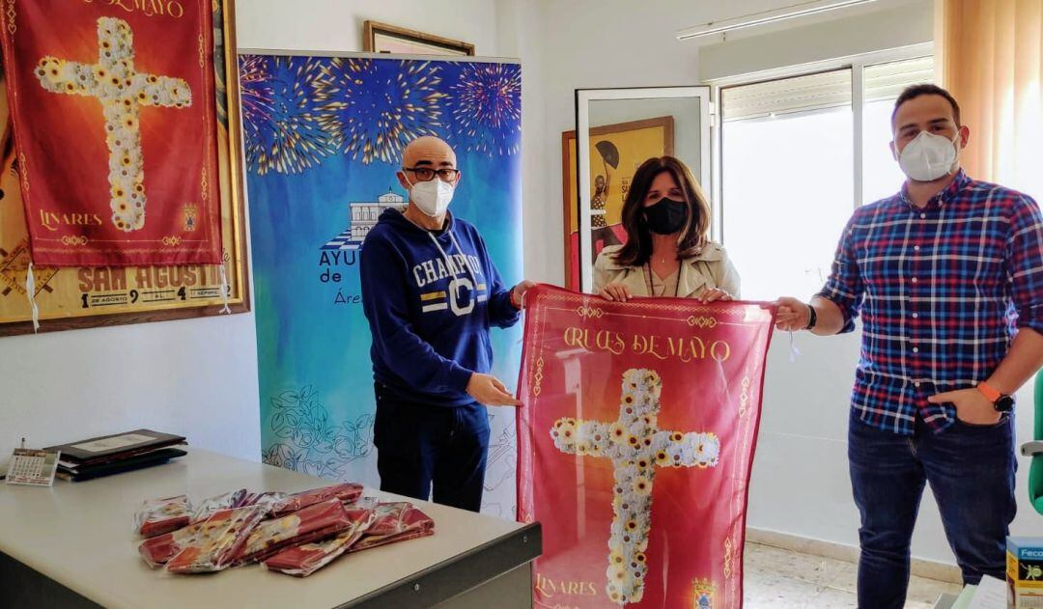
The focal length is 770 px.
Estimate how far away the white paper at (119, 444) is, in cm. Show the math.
Edge pixels: (78, 449), (150, 436)
True size: about 18.8 cm
Size in pixels = sqrt((150 - 78)^2 + (449 - 436)^2) = 73 px
Distance from the camera = focal length * true size / size in pixels = 770 * 18.8 / 73 = 198.3 cm
